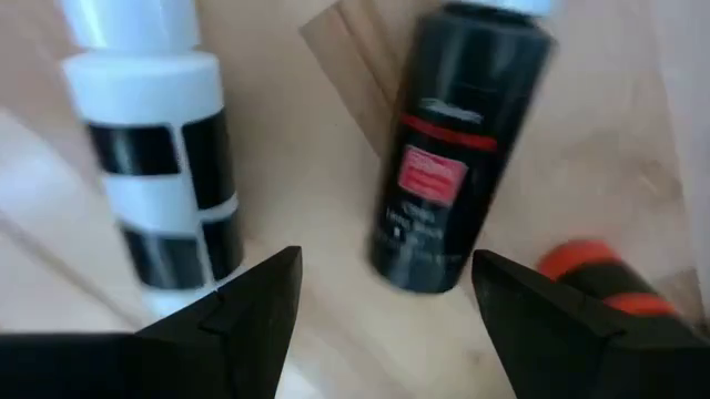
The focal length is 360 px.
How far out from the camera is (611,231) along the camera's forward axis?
5.43 inches

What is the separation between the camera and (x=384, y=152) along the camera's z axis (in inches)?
4.76

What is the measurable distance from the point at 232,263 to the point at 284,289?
0.03 metres

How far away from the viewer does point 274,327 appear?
8.2 centimetres

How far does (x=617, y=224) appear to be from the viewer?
137 millimetres

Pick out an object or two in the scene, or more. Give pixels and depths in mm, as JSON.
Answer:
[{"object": "white bottle", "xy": [155, 144], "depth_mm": 85}, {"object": "black bottle", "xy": [460, 155], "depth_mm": 89}]

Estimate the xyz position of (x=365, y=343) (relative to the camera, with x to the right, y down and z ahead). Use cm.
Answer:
(0.4, 6.6, 16.7)

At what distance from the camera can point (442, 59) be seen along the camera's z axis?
0.269 feet

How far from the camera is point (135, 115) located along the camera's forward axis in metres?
0.08

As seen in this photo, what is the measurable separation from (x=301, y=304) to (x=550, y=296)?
106 millimetres

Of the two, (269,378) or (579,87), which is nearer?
(269,378)

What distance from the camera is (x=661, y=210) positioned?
0.13 metres

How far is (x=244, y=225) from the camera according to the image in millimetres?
134

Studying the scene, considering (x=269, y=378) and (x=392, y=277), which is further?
(x=392, y=277)

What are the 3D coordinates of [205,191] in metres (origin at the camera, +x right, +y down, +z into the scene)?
(-0.040, -0.003, 0.096)

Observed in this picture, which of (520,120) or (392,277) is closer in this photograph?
(520,120)

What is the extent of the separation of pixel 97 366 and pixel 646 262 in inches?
7.17
